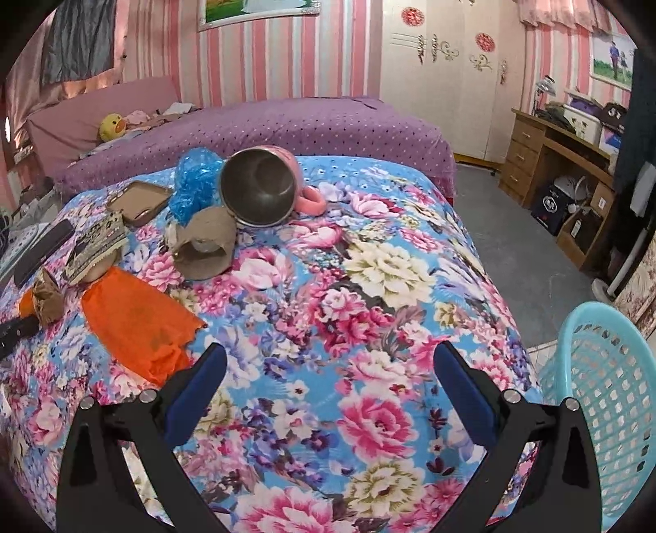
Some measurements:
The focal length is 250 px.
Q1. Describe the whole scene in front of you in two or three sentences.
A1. I'm looking over a bed with a blue floral cover, where a mug, a crumpled blue bag, an orange cloth and several other small items are gathered towards the left. Behind it is a second bed with a purple dotted cover, next to pink striped wallpaper and a pale wardrobe. A wooden desk with drawers and a turquoise basket are on the right.

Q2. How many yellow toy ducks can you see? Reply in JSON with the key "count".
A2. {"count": 1}

Q3. For this image, determine the depth of the floral bedspread near x=369, y=328.
A3. 152 millimeters

Q4. How far into the scene is the spot at x=379, y=414, counting from the camera?
A4. 110 millimeters

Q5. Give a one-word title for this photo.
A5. Bedroom

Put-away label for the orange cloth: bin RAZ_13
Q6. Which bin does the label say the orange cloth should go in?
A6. The orange cloth should go in bin RAZ_13.

